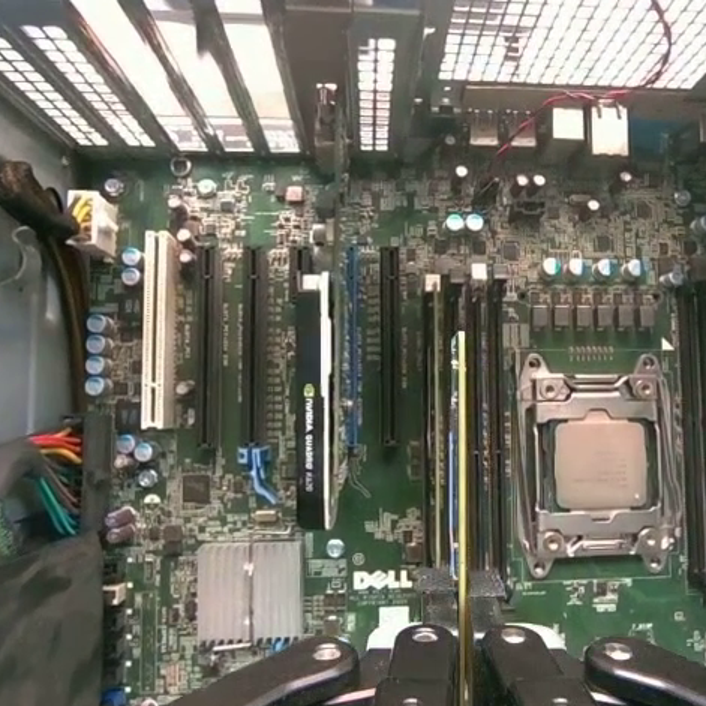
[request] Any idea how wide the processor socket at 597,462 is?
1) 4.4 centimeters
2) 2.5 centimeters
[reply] 1
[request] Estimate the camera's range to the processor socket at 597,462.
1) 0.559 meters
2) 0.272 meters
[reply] 2
